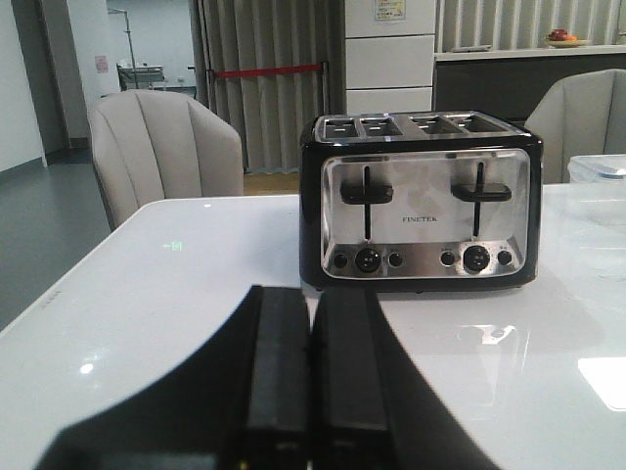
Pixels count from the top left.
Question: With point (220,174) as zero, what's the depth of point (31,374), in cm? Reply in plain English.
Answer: Depth difference is -121.0 centimetres.

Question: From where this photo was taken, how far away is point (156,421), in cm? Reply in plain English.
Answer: It's 6.6 centimetres away.

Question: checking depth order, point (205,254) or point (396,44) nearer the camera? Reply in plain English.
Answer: That would be point (205,254).

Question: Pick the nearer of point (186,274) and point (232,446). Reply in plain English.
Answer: Going with point (232,446).

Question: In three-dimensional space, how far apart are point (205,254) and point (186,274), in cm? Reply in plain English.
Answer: Around 6.7 centimetres.

